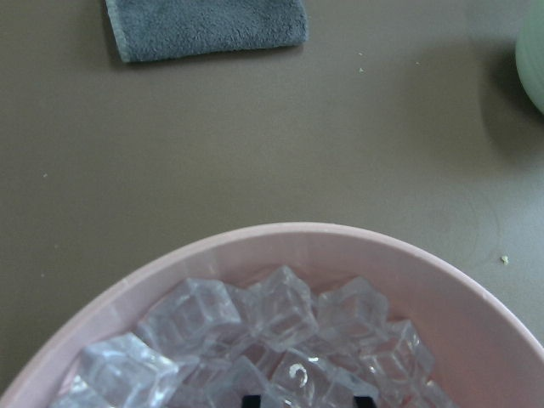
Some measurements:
How wide is the ice seen at 284,322 where the fingers would close on it? (Unit: inches) Return JSON.
Answer:
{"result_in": 1.0}
Tell me the distance from the viewpoint to the grey cloth seen at 154,30. (Unit: inches) Return JSON.
Answer:
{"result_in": 9.4}
Measure how far the grey cloth seen at 154,30 and the ice seen at 284,322 are from each other. (Unit: inches) Return JSON.
Answer:
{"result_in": 7.5}
What depth does the camera see the ice seen at 284,322 at? (Unit: inches) Return JSON.
Answer:
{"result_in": 6.0}
